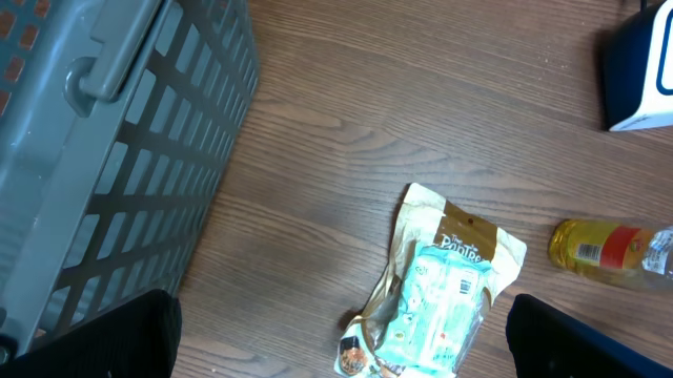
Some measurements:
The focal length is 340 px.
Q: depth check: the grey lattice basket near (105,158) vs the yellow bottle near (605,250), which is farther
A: yellow bottle
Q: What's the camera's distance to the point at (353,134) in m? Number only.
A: 0.399
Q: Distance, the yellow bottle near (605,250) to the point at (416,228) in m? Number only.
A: 0.177
